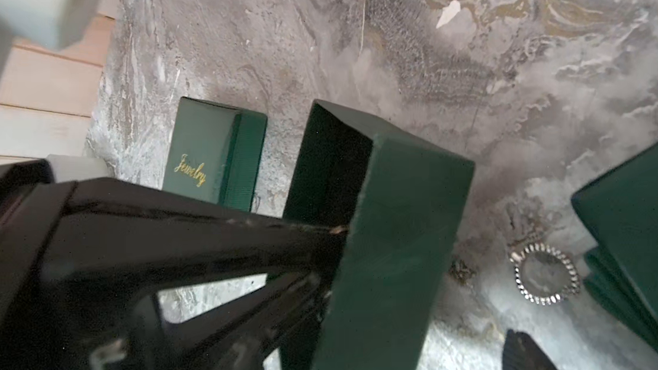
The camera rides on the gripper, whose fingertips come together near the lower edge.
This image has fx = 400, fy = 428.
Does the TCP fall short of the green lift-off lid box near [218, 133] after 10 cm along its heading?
Yes
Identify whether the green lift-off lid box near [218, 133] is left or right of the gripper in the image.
Left
